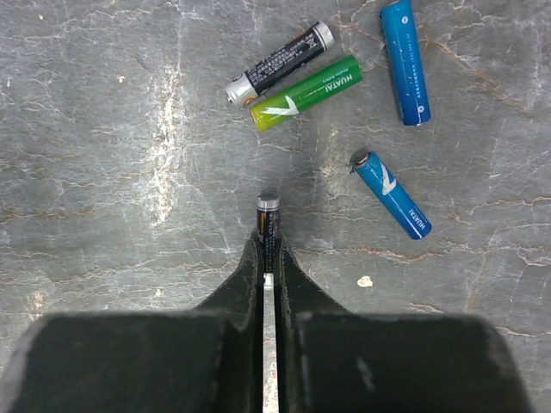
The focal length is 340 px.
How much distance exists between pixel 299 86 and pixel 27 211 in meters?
0.130

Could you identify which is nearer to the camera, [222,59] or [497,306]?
[222,59]

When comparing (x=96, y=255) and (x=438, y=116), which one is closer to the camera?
(x=438, y=116)

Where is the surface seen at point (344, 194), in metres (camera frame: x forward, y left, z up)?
(0.144, -0.030, 0.005)

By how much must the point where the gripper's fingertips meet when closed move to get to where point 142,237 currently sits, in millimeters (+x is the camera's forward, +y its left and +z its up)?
(2, 57, 5)

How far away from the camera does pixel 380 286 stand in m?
0.159

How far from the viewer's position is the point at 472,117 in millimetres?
134

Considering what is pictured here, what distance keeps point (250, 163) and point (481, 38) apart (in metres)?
0.100

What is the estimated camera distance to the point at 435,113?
0.437ft

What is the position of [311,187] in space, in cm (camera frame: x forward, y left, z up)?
(14.3, -1.6, 0.8)

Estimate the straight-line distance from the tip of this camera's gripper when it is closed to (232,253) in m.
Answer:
0.017

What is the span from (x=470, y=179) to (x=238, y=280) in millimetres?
108

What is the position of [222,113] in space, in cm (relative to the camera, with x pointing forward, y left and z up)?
(13.4, 2.0, 3.7)

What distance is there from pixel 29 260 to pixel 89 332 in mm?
156

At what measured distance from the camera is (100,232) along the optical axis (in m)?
0.151

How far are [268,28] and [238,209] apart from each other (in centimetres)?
7.2

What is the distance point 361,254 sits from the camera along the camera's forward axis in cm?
15.4

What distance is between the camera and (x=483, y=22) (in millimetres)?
122

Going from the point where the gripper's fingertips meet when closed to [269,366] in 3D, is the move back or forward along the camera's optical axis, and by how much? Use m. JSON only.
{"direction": "forward", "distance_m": 0.026}

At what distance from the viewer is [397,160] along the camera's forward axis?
13.9cm

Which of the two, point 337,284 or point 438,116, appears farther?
point 337,284

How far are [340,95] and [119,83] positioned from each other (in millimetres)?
86

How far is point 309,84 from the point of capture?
121 mm

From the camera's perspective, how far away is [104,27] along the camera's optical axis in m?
0.124

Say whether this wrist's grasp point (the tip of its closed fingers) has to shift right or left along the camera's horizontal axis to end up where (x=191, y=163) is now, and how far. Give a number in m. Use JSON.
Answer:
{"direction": "left", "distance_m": 0.032}
